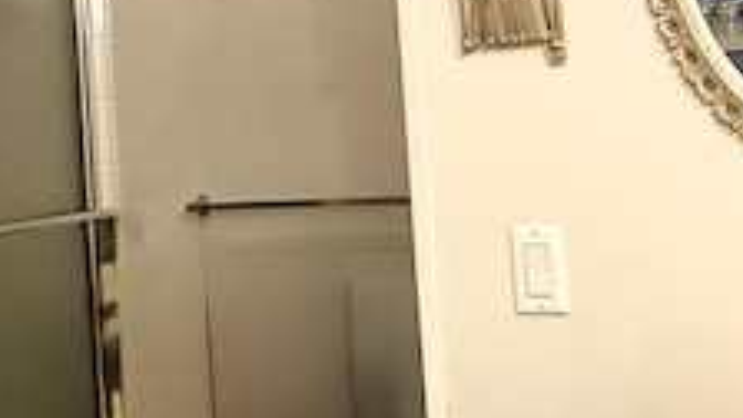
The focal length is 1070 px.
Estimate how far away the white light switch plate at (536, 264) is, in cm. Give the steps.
Opposite edges: (535, 224), (542, 315)
Physical size ≈ 11.7 cm
Size in the image = sqrt((542 - 535)^2 + (315 - 224)^2) = 91 px
Depth = focal length * physical size / size in the image = 1070 * 11.7 / 91 = 137.6 cm
